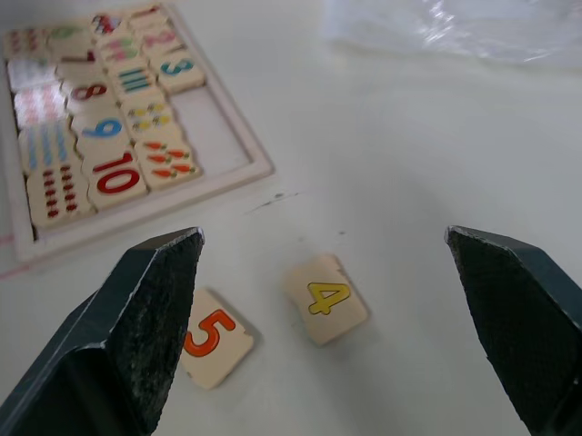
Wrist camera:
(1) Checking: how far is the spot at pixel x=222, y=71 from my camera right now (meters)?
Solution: 0.241 m
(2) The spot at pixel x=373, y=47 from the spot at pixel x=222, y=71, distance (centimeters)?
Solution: 10.9 cm
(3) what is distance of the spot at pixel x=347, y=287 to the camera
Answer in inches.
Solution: 6.4 in
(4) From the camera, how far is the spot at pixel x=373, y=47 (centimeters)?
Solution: 25.5 cm
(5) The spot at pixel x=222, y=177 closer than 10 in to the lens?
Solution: yes
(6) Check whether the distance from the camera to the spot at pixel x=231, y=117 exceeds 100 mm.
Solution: yes
